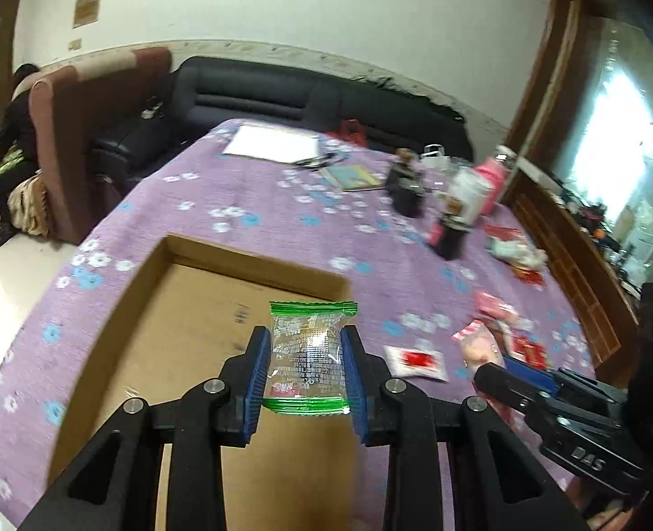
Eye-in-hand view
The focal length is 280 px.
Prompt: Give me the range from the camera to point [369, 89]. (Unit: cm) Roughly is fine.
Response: 128 centimetres

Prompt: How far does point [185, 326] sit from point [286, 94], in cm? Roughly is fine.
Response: 138 centimetres

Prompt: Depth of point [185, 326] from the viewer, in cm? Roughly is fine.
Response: 22 centimetres

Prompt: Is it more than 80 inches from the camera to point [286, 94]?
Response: no

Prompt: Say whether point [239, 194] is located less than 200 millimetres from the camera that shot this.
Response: no

